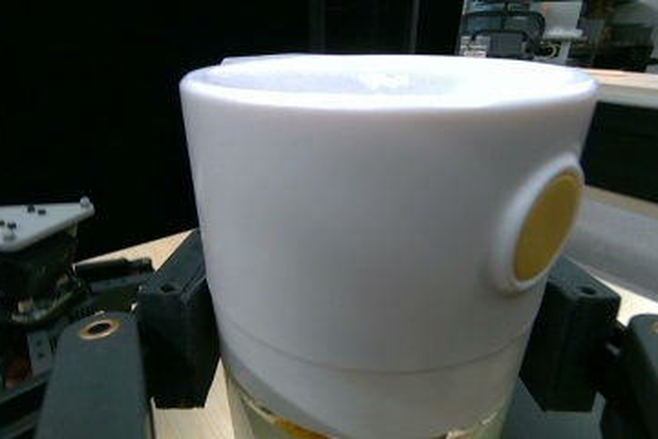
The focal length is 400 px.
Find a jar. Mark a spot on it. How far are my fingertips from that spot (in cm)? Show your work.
Where the fingertips would meet: at (350, 242), depth ≈ 11.2 cm
Jar: at (371, 227), depth ≈ 4.9 cm
Forward = object depth − fingertip depth = 4.9 − 11.2 = -6.3 cm
Right of the fingertips ≈ -0.2 cm
Down from the fingertips ≈ -0.6 cm
Distance = √(forward² + right² + down²) = √((-6.3)² + (-0.2)² + (-0.6)²) = 6.3 cm
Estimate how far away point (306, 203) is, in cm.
4.9
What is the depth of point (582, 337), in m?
0.073
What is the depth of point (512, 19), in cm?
234.5
